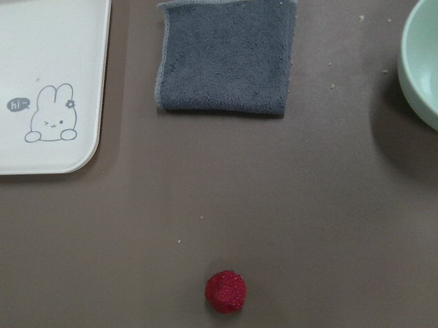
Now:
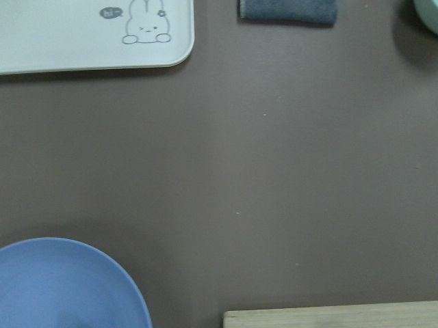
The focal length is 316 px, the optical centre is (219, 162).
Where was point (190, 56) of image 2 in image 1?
[96, 157]
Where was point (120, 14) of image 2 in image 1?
[27, 106]
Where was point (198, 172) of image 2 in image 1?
[85, 317]
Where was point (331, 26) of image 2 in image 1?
[279, 118]
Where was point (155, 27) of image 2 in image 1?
[61, 121]
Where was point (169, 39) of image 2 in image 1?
[74, 137]
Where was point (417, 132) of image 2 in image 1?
[403, 287]
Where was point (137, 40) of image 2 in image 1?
[41, 138]
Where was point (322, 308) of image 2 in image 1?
out of view
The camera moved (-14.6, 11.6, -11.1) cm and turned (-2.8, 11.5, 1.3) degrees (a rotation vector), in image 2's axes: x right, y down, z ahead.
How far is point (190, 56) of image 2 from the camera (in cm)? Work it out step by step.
In image 1: (96, 157)
Lens distortion: small
Without the rotation = (96, 157) rotated by (2.8, -11.5, -1.3) degrees = (15, 144)
Shift in x = 15 - 190 = -175 px
Pixels from centre = 15 - 219 = -204 px
Depth = (focal length * move right - pixels from centre * move ahead) / shift = (316 * (-14.6) - (-204) * (-11.1)) / (-175) = (-4613.6 - 2264.4) / (-175) = -6878 / (-175) = 39.3 cm
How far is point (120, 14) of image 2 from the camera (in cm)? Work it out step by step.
In image 1: (27, 106)
Lens distortion: small
Without the rotation = (27, 106) rotated by (2.8, -11.5, -1.3) degrees = (-78, 85)
Shift in x = -78 - 120 = -198 px
Pixels from centre = -78 - 219 = -297 px
Depth = (focal length * move right - pixels from centre * move ahead) / shift = (316 * (-14.6) - (-297) * (-11.1)) / (-198) = (-4613.6 - 3296.7) / (-198) = -7910.3 / (-198) = 40.0 cm
